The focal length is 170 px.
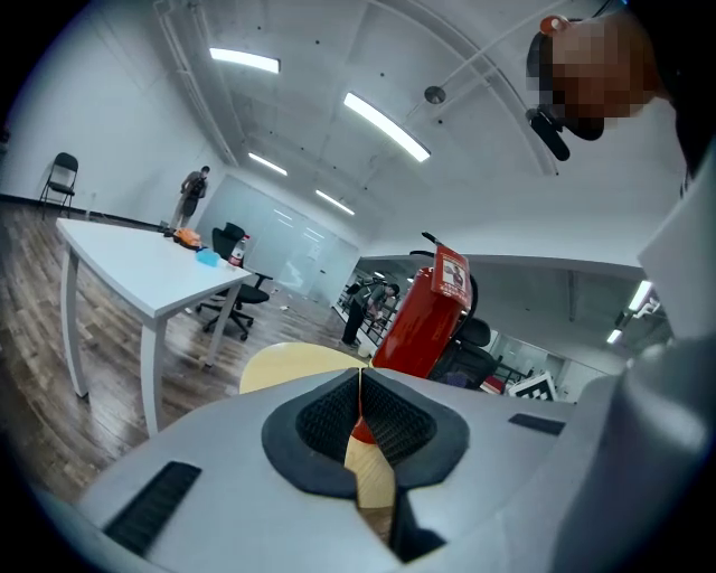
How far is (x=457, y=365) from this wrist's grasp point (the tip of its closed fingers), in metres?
1.10

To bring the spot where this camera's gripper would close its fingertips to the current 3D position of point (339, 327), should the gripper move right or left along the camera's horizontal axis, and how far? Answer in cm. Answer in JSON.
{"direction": "left", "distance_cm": 46.7}

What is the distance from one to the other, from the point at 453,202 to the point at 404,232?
1.44 meters

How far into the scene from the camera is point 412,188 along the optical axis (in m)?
3.60

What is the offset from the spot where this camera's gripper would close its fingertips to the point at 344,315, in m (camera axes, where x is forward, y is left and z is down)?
(4.978, 0.465, 0.831)

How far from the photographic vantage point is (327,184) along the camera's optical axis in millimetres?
4935

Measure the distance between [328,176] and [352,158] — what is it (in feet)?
3.95

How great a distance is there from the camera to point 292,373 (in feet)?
1.42

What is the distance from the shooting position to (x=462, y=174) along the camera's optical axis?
2.45m

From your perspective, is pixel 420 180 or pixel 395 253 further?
pixel 395 253

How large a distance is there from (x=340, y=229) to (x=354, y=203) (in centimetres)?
100.9

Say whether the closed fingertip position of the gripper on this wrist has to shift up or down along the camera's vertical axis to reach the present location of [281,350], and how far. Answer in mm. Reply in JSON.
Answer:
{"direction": "down", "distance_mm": 162}

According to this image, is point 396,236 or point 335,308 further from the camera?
point 335,308

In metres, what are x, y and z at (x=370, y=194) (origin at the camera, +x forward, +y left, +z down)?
(4.771, -0.358, -2.793)

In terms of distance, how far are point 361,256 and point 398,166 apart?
10.284 feet

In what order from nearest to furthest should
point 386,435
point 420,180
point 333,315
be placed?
point 386,435 → point 420,180 → point 333,315

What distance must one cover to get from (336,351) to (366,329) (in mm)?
3475

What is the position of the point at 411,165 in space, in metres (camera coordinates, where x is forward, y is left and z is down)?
(2.932, -1.054, -2.455)

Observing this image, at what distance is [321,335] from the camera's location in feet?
9.41

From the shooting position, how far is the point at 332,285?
5619 mm

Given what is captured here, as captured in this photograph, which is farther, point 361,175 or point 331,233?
point 331,233

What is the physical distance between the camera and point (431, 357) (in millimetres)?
326

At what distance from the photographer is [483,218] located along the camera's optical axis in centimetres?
212.0

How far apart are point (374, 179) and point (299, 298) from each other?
12.556 feet

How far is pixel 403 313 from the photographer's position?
13.83 inches

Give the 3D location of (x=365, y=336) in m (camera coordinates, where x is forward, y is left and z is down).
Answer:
(3.410, -0.128, 1.039)

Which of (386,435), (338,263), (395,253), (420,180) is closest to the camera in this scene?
(386,435)
